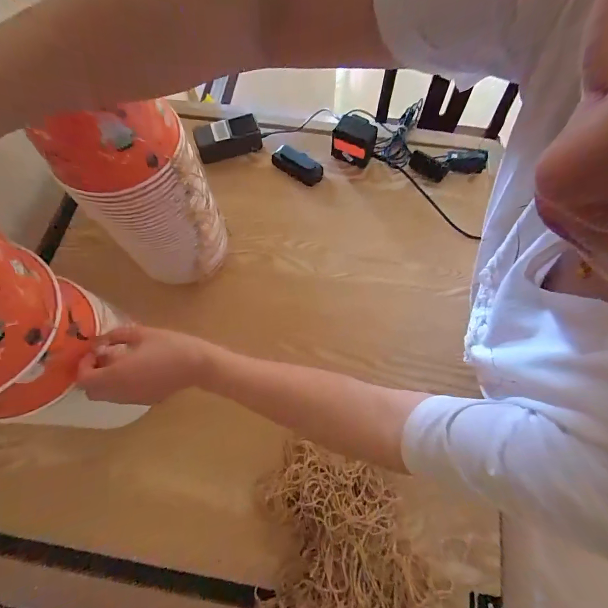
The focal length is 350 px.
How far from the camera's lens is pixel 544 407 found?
0.239 metres

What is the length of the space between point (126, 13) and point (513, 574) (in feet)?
2.799

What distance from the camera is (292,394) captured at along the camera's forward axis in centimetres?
38.3

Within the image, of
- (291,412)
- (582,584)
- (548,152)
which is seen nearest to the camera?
(548,152)

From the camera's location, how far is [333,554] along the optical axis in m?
0.438

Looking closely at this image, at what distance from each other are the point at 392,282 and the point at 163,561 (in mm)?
547

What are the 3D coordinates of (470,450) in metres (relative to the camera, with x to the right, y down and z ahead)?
(0.127, 0.112, 0.267)

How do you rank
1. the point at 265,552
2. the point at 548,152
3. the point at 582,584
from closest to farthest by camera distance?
the point at 548,152, the point at 265,552, the point at 582,584

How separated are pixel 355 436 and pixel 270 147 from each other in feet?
1.960

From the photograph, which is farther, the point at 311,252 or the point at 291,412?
the point at 311,252

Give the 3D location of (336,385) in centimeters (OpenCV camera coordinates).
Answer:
(3.6, 9.1, 38.7)

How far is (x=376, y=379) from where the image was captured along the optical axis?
0.570 metres

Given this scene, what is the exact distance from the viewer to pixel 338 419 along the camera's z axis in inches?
14.79

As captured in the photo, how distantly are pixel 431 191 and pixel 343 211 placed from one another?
186mm

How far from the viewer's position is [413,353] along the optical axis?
583 millimetres

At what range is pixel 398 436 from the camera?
1.178 ft

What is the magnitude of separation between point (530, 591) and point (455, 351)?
15.40 inches

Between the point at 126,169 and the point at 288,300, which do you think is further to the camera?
the point at 288,300

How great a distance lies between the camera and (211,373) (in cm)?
36.5

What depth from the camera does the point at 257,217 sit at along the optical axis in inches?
26.86

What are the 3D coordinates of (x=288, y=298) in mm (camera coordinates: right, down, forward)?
(-29, -10, 638)

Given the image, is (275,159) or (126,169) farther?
(275,159)
